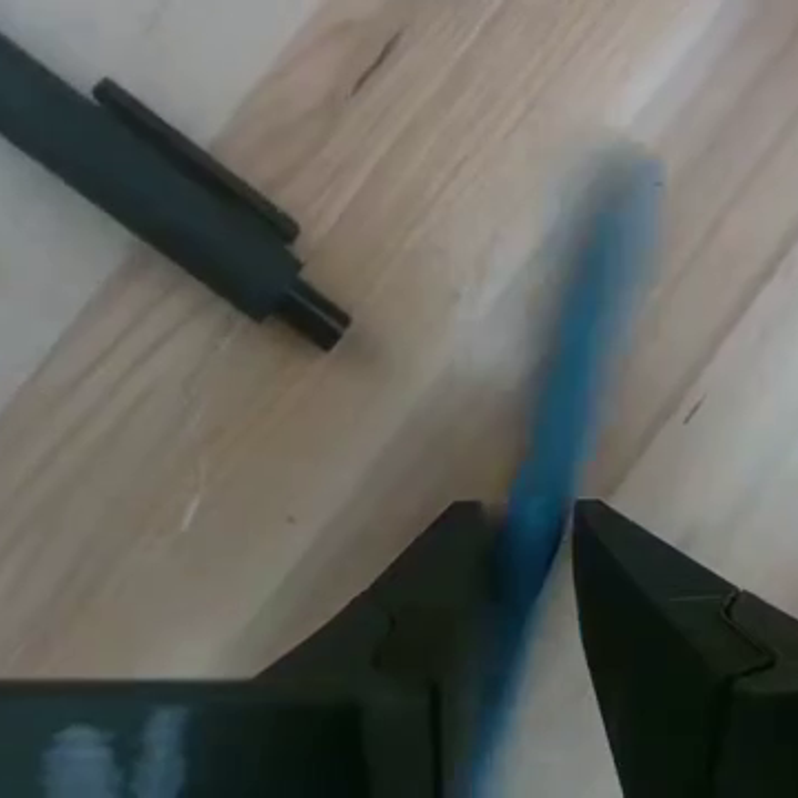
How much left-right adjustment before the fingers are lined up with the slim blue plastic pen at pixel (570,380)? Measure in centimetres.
0.7 centimeters right
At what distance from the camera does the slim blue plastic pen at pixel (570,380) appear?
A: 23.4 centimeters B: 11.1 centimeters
B: 11.1 centimeters
